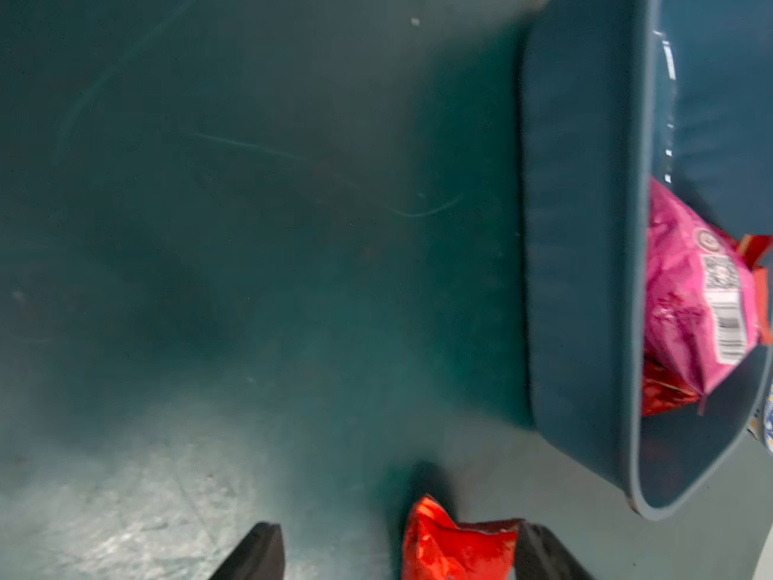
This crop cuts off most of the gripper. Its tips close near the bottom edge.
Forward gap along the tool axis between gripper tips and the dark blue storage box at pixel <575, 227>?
Approximately 3.9 inches.
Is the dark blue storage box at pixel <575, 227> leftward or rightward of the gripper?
Right.
